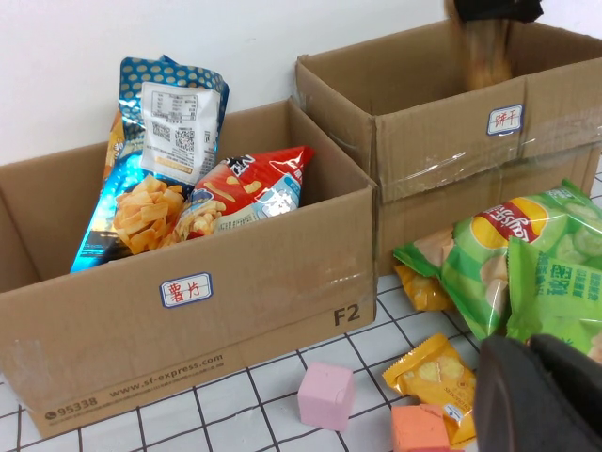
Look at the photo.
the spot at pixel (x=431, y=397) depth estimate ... 435 mm
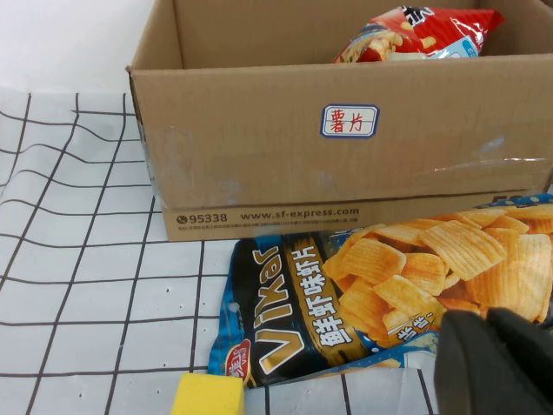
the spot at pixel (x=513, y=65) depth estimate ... 345 mm
